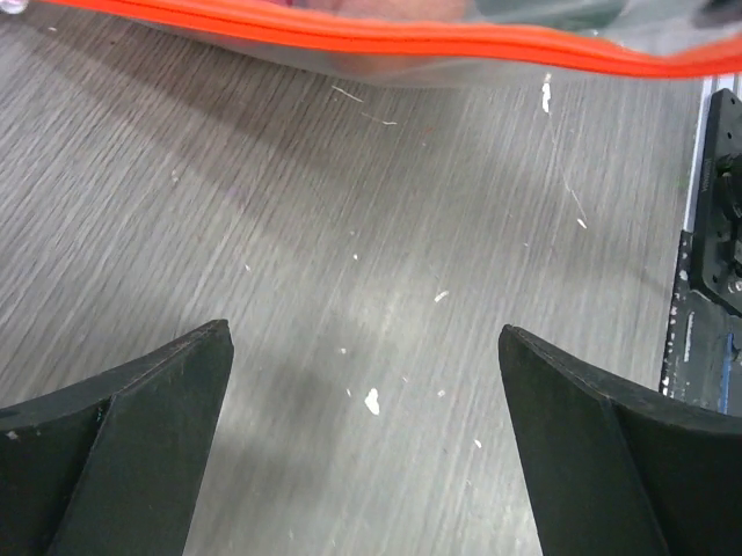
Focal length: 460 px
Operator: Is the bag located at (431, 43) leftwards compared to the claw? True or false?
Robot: false
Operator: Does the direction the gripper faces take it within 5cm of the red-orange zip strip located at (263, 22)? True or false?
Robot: false
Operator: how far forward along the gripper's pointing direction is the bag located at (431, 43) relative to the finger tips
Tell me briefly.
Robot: Approx. 5.1cm.
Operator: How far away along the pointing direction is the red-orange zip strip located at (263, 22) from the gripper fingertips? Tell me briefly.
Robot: Looks like 7.0cm.
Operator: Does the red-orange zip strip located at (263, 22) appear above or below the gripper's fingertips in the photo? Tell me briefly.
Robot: The red-orange zip strip located at (263, 22) appears above the gripper's fingertips in the photo.
